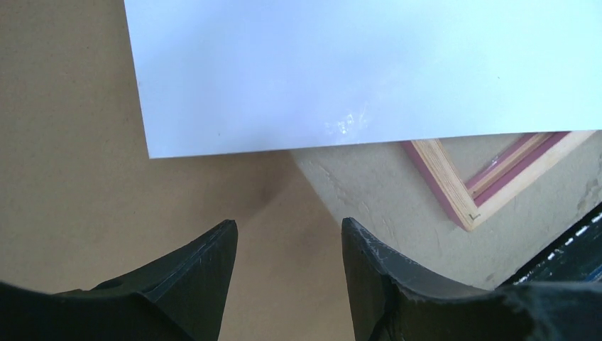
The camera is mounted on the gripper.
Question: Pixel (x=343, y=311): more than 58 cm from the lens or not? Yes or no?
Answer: No

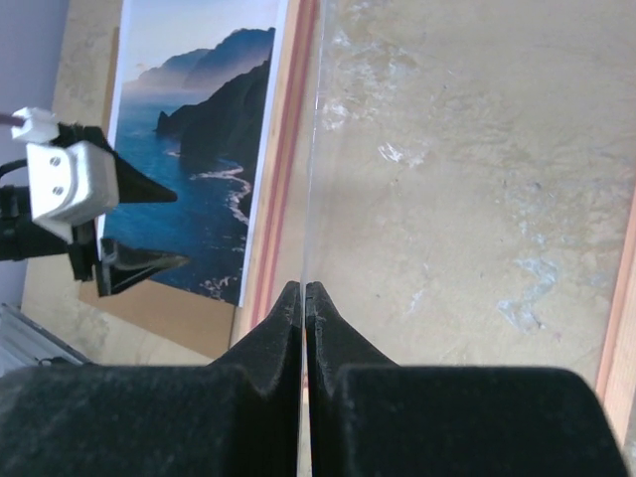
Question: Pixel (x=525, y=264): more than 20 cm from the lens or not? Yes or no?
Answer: Yes

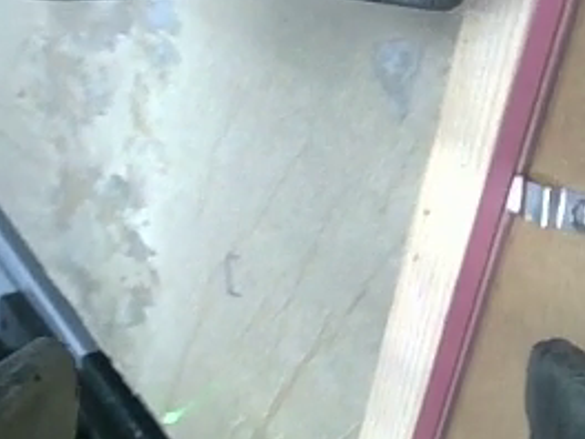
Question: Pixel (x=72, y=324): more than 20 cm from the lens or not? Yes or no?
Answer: Yes

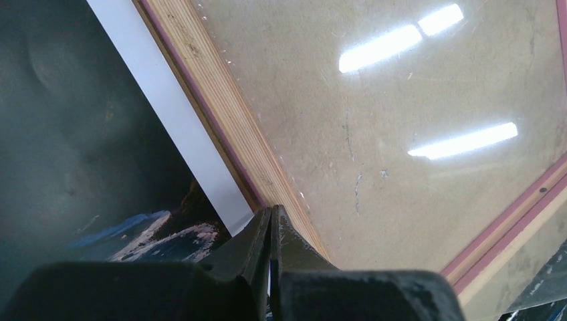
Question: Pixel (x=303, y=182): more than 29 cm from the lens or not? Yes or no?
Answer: No

